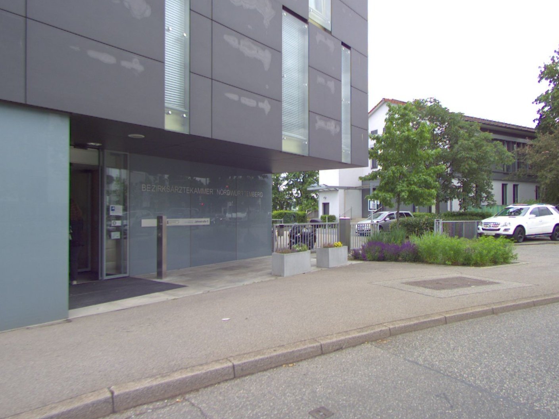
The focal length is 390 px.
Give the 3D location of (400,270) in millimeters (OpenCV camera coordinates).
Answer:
(2775, 1352, 9040)

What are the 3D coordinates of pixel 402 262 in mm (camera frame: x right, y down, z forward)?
(3430, 1410, 10991)

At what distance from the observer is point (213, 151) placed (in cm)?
918

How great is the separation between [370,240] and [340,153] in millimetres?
3334

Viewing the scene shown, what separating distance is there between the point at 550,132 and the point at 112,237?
90.4ft

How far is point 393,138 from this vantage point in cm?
1388

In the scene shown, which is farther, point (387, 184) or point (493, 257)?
point (387, 184)

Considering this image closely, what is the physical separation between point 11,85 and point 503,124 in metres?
31.5

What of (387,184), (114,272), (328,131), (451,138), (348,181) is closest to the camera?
(114,272)

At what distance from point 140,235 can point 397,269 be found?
6.08 m

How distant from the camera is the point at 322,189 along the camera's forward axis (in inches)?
1417

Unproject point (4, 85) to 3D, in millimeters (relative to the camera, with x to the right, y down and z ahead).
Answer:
(-3366, -1458, 4814)

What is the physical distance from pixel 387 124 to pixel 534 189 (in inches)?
1004

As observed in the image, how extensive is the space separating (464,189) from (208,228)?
17.3 m

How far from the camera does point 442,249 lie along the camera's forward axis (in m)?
11.3

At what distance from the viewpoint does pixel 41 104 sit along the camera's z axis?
510 centimetres

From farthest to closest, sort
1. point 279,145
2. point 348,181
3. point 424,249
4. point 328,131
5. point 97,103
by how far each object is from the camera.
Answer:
point 348,181 → point 424,249 → point 328,131 → point 279,145 → point 97,103

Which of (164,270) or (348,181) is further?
(348,181)

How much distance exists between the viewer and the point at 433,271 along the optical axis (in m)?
8.86

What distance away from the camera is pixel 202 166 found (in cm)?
1094

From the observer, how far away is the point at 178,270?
31.9ft

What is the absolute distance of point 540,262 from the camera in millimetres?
10848
